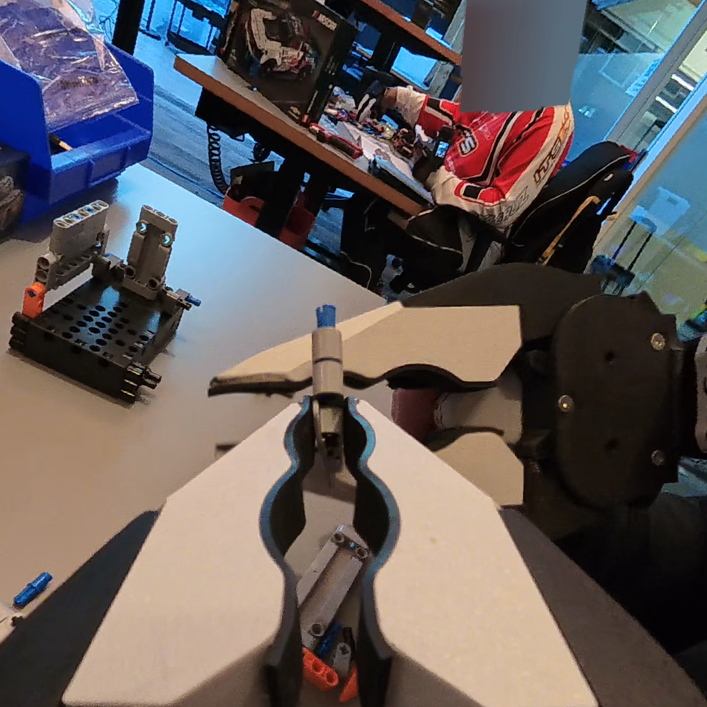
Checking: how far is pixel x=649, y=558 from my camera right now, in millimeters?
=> 330
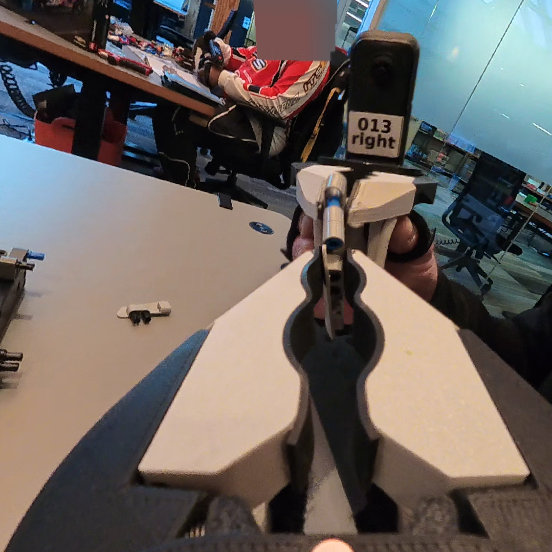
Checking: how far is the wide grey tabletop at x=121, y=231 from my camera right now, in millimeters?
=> 428
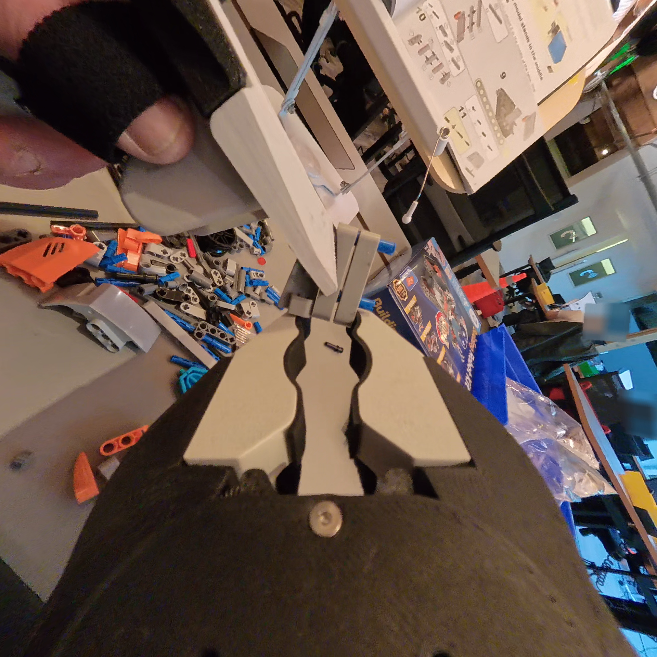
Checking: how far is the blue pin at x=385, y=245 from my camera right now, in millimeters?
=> 108
